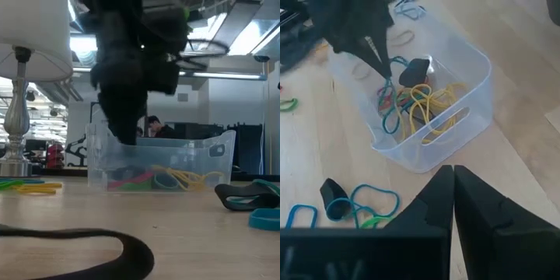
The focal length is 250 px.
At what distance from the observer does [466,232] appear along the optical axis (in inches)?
3.22

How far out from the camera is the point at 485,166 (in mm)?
270

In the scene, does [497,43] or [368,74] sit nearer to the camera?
[497,43]

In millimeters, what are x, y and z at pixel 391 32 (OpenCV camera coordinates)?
(-52, -196, 461)

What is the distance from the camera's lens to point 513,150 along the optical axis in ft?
0.878

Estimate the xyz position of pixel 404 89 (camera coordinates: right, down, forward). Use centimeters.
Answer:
(-2.3, -7.3, 36.1)

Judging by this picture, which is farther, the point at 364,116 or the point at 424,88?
the point at 364,116

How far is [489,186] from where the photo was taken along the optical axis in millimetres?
82

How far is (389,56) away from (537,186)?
31.2 cm

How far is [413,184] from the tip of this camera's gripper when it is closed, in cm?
18.7

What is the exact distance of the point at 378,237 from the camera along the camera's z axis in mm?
34

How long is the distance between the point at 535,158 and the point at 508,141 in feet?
0.112

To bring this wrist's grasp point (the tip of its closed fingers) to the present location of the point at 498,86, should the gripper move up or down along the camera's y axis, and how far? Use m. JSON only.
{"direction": "up", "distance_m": 0.087}

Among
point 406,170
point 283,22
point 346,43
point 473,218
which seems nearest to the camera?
point 473,218

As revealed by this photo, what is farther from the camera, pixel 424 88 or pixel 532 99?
pixel 424 88

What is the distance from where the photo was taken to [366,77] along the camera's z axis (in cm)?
42.2

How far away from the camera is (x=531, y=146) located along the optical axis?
262 mm

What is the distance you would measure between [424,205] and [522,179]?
0.685 feet

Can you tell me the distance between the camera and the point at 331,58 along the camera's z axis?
492 millimetres

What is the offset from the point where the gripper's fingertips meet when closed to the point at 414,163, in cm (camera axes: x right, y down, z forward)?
(-1.9, 0.7, 16.6)

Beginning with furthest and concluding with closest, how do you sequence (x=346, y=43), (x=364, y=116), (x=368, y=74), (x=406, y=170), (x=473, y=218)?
(x=368, y=74) → (x=364, y=116) → (x=406, y=170) → (x=346, y=43) → (x=473, y=218)

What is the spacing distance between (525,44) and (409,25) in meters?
0.215

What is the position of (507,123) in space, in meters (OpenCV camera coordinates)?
(0.100, -0.019, 0.286)

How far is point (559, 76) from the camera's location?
291 mm

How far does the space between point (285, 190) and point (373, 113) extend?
167mm

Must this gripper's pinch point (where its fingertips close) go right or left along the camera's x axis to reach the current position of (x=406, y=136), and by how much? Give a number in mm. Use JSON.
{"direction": "left", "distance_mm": 30}

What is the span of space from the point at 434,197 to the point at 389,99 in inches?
12.42
